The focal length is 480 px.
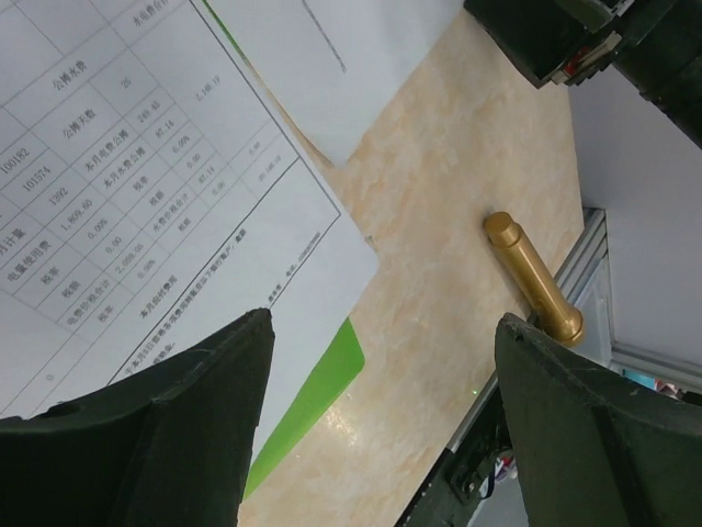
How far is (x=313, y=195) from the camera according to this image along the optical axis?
0.282m

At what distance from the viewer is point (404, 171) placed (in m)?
0.334

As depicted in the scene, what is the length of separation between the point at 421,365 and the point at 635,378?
1.918 ft

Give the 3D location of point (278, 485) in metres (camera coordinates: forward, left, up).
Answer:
(0.311, 0.047, -0.145)

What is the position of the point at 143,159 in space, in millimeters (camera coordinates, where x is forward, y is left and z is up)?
(212, 91, 45)

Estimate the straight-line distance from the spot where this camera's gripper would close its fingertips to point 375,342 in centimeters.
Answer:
20.5

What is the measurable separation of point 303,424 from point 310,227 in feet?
0.428

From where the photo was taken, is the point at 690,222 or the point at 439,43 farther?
the point at 690,222

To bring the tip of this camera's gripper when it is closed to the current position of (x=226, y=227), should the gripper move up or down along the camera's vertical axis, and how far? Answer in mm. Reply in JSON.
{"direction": "up", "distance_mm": 38}

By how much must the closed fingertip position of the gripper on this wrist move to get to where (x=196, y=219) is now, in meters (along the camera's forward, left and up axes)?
(0.086, 0.084, 0.041)

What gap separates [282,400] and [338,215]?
11.9 centimetres

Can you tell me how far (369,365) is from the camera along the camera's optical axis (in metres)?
0.350

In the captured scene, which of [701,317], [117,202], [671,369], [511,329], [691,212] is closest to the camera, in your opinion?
[511,329]

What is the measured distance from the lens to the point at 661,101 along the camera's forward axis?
0.960ft

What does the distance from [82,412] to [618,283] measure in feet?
2.524

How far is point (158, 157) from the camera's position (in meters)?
0.216

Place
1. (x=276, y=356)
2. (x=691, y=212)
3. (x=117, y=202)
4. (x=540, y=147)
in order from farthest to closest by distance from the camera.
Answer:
1. (x=691, y=212)
2. (x=540, y=147)
3. (x=276, y=356)
4. (x=117, y=202)

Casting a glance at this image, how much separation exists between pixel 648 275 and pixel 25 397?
721 mm

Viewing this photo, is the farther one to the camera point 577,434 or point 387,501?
point 387,501

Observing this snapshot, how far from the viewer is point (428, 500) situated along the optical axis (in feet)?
1.466

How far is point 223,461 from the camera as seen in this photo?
108 mm

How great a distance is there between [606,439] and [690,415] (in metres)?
0.013

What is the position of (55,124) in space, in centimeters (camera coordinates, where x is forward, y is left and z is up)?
(18.7, 11.3, 5.3)

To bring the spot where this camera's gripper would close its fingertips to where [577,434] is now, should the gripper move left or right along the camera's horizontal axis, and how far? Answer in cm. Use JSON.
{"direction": "right", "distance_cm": 3.2}

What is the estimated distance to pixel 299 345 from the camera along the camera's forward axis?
0.977ft

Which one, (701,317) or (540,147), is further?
(701,317)

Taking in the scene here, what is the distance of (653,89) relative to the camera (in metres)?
0.290
